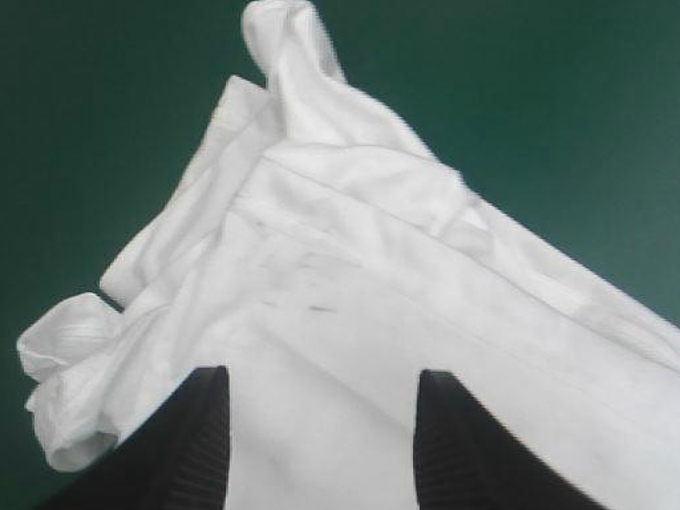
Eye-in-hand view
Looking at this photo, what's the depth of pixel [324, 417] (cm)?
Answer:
Approx. 25.4 cm
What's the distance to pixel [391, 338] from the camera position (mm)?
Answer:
Approx. 257 mm
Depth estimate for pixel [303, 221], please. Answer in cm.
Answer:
Approx. 26.9 cm
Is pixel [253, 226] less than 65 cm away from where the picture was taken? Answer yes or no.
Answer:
Yes
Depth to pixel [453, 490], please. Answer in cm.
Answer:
Approx. 9.6 cm
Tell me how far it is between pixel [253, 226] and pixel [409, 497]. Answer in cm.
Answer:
Approx. 12.2 cm
